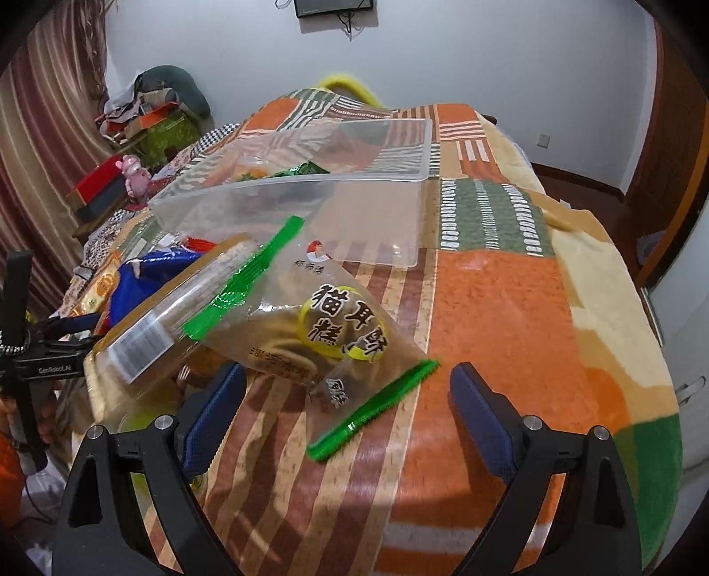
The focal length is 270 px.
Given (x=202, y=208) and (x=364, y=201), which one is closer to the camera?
(x=364, y=201)

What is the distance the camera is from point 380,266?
0.20 meters

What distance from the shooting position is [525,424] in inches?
2.49

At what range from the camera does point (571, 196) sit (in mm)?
1190

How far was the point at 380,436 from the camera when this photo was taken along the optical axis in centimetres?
11.4

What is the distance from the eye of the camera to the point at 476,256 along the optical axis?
0.19 metres

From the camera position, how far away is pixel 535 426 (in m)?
0.06

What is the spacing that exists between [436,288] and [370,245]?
0.175ft

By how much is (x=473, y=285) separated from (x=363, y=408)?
110 mm

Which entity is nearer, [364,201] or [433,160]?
[364,201]

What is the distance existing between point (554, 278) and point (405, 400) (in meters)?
0.14

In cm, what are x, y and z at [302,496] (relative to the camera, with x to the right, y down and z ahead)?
(-2.0, 9.1, 9.8)

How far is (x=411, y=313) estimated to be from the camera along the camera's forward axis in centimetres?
16.5

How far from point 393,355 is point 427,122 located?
22.3cm

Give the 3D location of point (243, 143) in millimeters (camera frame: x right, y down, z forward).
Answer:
(-134, -198, 301)

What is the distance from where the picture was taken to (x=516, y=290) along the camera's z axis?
159 millimetres

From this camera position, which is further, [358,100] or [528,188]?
[358,100]
